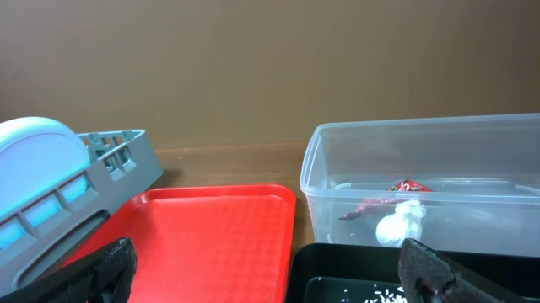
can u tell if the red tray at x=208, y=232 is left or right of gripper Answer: Left.
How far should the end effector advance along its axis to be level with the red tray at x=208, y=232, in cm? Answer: Around 23.6 cm.
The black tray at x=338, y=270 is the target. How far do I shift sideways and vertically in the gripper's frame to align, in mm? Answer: Right by 75 mm, down by 167 mm.
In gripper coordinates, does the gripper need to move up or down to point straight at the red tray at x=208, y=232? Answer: Down.
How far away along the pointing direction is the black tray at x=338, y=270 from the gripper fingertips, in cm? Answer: Around 14.1 cm.
